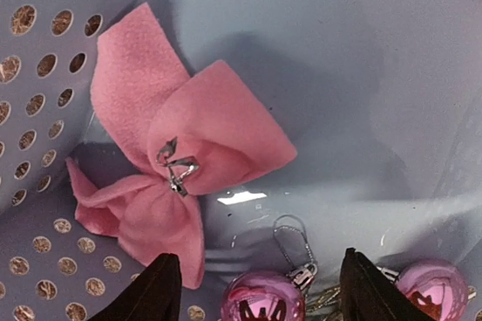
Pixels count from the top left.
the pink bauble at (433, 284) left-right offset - Right 75 millimeters
